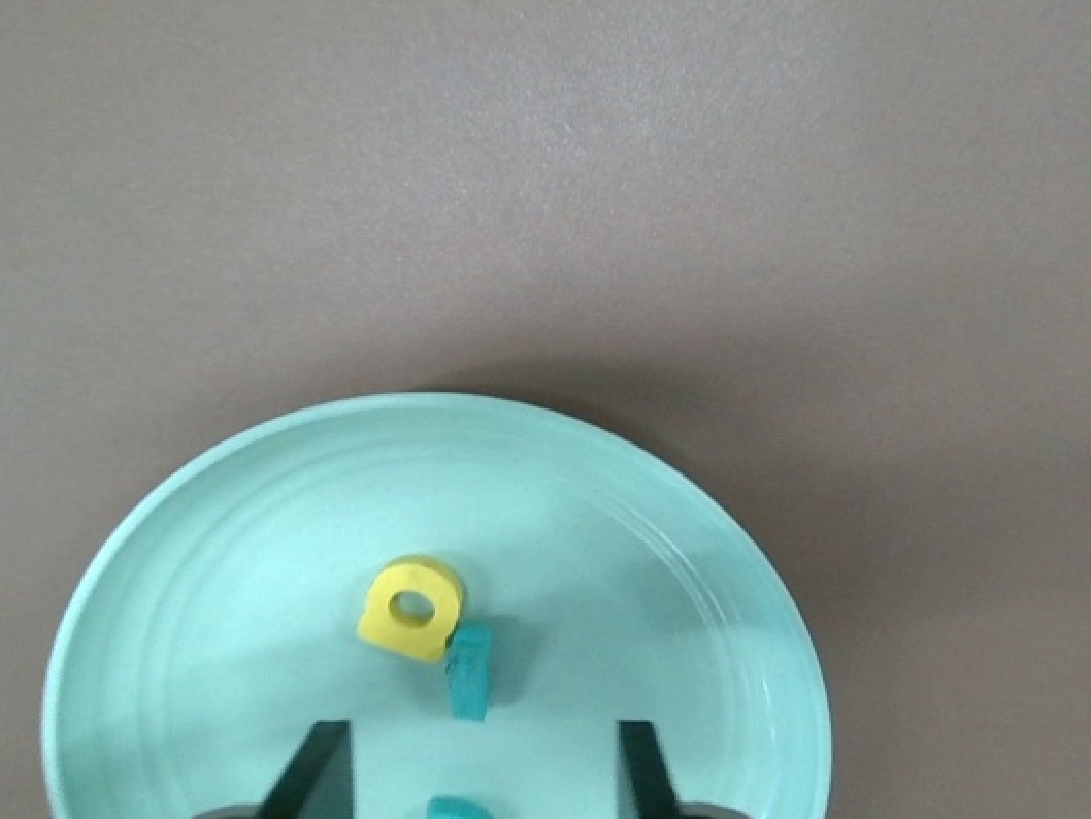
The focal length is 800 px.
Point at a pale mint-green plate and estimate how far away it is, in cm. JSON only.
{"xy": [207, 644], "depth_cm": 21.2}
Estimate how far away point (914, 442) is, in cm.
20.5
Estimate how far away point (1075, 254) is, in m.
0.19
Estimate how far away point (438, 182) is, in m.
0.19
